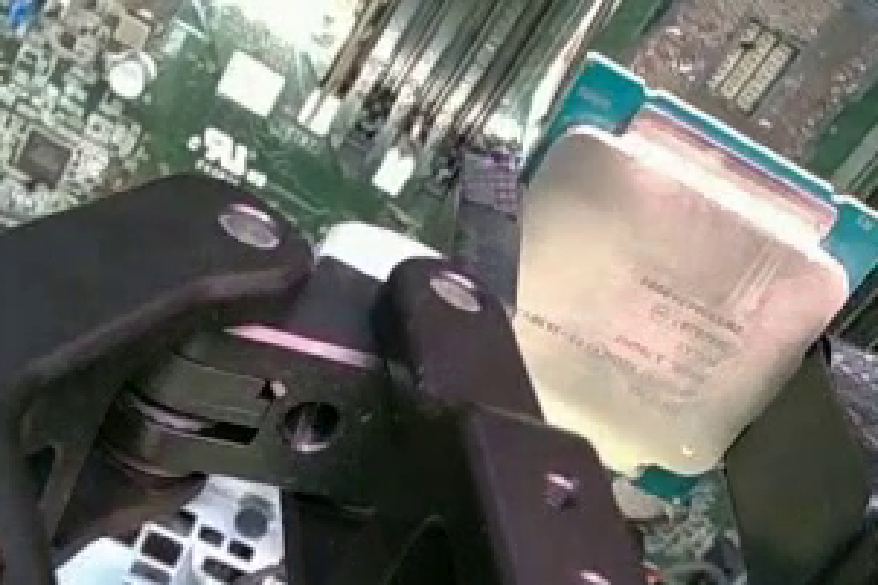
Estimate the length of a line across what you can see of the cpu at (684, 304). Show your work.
True span ≈ 4.1 cm
Opposite edges: (522, 208), (793, 368)
Span in pixels = √((793 - 522)² + (368 - 208)²) = 315 px
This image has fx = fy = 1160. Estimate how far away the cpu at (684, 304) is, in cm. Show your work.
Depth = focal length · true span / span in pixels = 1160 · 4.1 / 315 = 15.1 cm
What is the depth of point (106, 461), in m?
0.10
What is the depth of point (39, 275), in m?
0.09
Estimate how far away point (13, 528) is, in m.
0.07
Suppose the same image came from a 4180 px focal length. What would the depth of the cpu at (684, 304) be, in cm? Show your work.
Depth = focal length · true span / span in pixels = 4180 · 4.1 / 315 = 54.4 cm
